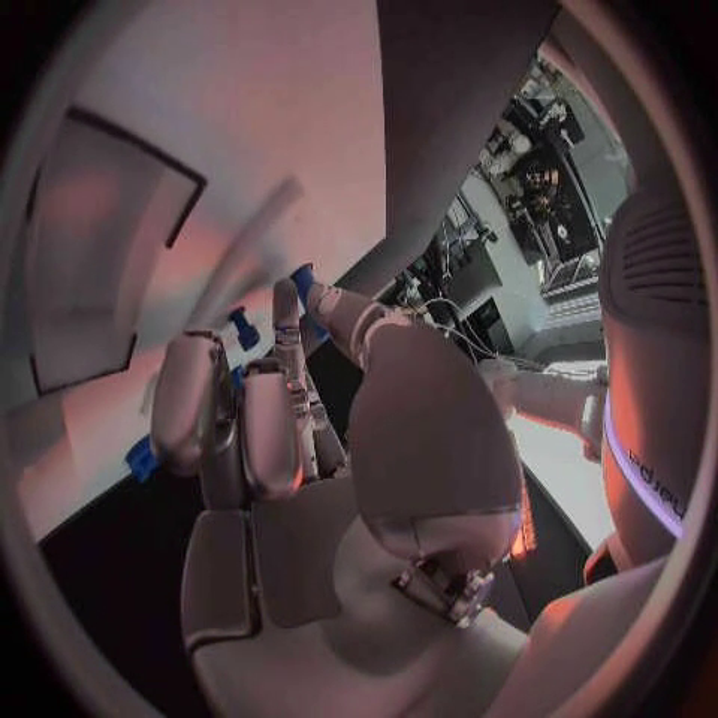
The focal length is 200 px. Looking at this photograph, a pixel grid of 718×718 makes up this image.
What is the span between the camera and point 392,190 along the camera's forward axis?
14.5cm

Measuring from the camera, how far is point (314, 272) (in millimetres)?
171

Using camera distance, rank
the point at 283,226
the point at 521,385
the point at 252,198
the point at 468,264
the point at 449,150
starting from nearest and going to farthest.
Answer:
the point at 252,198 < the point at 283,226 < the point at 449,150 < the point at 521,385 < the point at 468,264

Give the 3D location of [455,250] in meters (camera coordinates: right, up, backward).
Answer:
(0.719, 0.610, -1.249)

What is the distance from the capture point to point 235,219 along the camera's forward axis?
6.7cm

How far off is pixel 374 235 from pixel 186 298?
0.185m

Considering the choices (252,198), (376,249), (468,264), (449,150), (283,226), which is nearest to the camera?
(252,198)

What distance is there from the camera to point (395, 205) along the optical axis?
0.175m

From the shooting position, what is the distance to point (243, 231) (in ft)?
0.246

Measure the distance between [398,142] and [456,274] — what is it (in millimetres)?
1426

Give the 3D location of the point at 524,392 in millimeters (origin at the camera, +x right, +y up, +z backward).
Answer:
(378, -64, -350)

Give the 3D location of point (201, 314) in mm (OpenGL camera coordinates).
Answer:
(-86, 19, -92)

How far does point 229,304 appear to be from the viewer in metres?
0.106

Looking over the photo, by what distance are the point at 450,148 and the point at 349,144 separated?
0.422 feet

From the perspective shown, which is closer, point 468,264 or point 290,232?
point 290,232

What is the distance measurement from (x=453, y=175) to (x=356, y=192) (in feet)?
0.556

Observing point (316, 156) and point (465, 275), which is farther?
point (465, 275)

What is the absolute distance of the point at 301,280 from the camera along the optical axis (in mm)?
132

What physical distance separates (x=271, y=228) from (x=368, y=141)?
63 millimetres

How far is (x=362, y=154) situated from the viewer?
3.49 inches

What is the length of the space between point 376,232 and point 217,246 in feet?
0.558

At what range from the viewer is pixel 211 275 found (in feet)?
0.259
